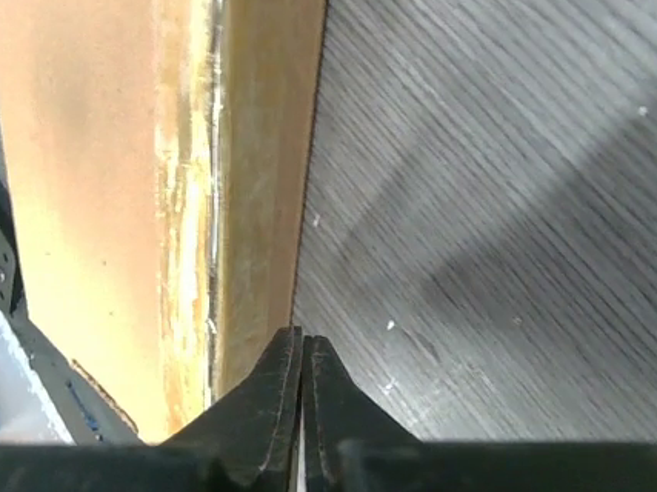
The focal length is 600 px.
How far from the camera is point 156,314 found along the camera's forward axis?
0.175 meters

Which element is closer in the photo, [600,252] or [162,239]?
[600,252]

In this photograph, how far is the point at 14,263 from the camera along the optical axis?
1.094 feet

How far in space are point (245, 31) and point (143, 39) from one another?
0.106 ft

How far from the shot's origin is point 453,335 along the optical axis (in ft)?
0.473

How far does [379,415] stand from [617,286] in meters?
0.056

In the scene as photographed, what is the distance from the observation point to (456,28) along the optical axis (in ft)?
0.403

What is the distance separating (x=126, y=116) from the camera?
0.507ft

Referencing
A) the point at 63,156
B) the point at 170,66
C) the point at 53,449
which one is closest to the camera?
the point at 53,449

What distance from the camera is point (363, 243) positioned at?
15.6cm

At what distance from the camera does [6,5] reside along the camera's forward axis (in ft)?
0.618

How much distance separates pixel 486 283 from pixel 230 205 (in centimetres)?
6.0

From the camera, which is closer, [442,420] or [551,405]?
[551,405]

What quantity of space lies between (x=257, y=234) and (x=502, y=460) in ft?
0.393

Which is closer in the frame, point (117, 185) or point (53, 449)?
point (53, 449)

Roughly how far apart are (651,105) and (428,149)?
46 mm

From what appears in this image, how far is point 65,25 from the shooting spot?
0.543 ft

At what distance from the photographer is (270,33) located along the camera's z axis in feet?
0.415

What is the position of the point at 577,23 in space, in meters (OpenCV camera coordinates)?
(0.043, -0.039, 0.107)

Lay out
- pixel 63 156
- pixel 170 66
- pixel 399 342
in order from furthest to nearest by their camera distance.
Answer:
pixel 63 156, pixel 399 342, pixel 170 66

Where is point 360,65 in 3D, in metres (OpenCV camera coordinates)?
(0.007, -0.042, 0.141)

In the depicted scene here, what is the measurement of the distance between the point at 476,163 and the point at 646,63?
0.120 ft

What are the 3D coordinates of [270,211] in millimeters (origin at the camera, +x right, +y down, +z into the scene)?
(-15, -8, 149)
